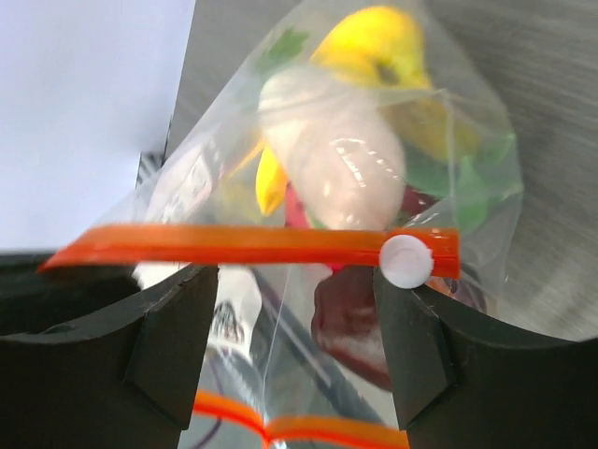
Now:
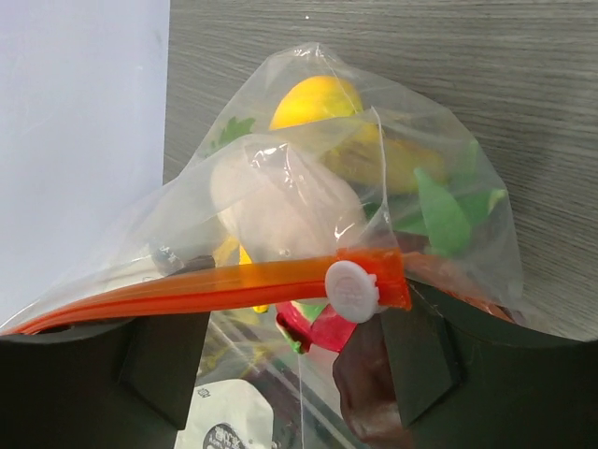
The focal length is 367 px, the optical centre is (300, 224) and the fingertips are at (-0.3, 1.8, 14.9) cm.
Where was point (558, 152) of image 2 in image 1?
[563, 137]
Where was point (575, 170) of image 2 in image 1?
[572, 156]
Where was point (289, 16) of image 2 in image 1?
out of view
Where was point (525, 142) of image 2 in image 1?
[538, 123]
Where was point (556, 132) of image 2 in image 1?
[567, 119]
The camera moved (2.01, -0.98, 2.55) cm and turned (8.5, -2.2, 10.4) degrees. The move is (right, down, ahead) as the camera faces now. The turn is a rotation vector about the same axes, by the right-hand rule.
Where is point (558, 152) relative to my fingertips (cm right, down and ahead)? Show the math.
Match in image 1: (563, 137)
Lens distortion: small
Without the rotation = (563, 137) rotated by (-8.5, 2.2, -10.4) degrees = (560, 145)
Parallax in y = 145 − 152 = -7 px, too small to triangulate
Depth by eye ≈ 18.2 cm
Right of the camera ≈ 13.0 cm
Down from the camera ≈ -3.6 cm
Offset = (right, down, depth) − fingertips = (13.0, -3.6, 18.2) − (-0.3, 1.8, 14.9) = (13.3, -5.4, 3.3) cm
Would the fingertips close on that exact spot? no
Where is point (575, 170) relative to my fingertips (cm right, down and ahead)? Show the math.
Match in image 1: (572, 156)
Lens distortion: small
Without the rotation = (572, 156) rotated by (-8.5, 2.2, -10.4) degrees = (575, 161)
Parallax in y = 161 − 170 = -9 px, too small to triangulate
Depth by eye ≈ 17.8 cm
Right of the camera ≈ 13.5 cm
Down from the camera ≈ -2.6 cm
Offset = (right, down, depth) − fingertips = (13.5, -2.6, 17.8) − (-0.3, 1.8, 14.9) = (13.8, -4.4, 2.9) cm
Would the fingertips close on that exact spot? no
